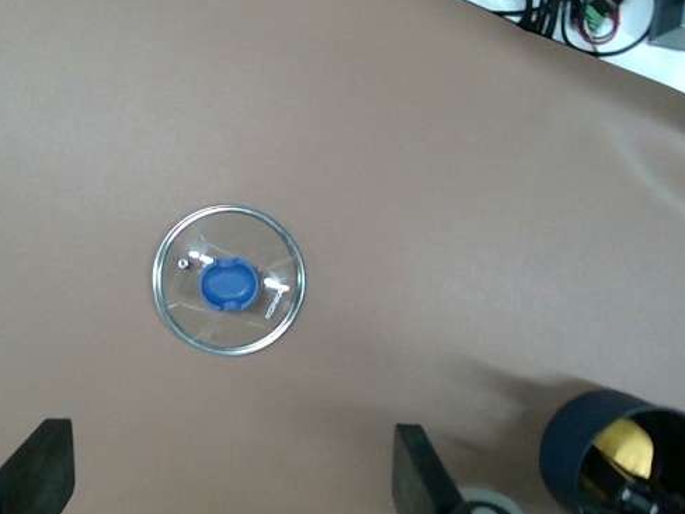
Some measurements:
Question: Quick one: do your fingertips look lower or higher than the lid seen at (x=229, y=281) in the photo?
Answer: Lower

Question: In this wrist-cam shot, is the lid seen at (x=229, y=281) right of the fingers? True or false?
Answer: False

